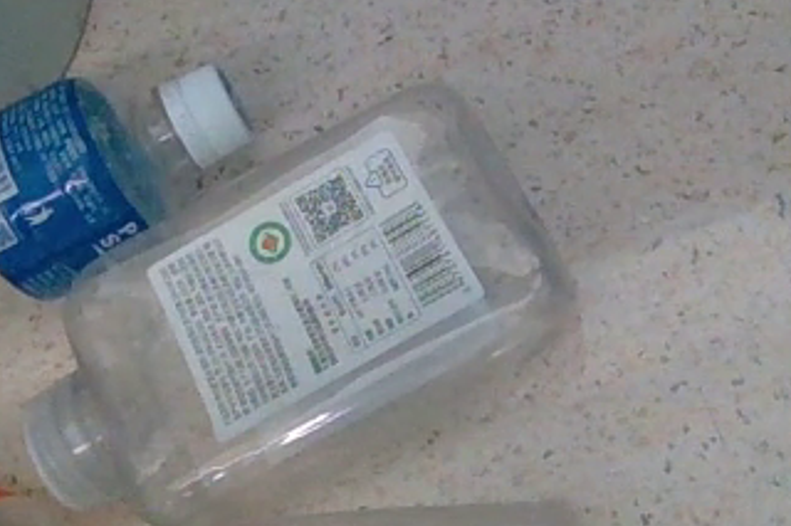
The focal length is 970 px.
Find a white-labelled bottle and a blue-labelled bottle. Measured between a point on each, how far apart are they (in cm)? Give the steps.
White-labelled bottle: pixel (379, 265), depth ≈ 27.6 cm
Blue-labelled bottle: pixel (55, 179), depth ≈ 29.3 cm
Gap in the image plane ≈ 10.3 cm
Depth gap = 29.3 - 27.6 = 1.7 cm
Straight-line distance = sqrt(gap in the image plane^2 + depth gap^2) = sqrt(10.3^2 + 1.7^2) = 10.4 cm
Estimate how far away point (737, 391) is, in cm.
29.7
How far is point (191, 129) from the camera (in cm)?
31.0
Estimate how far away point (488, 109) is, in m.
0.345
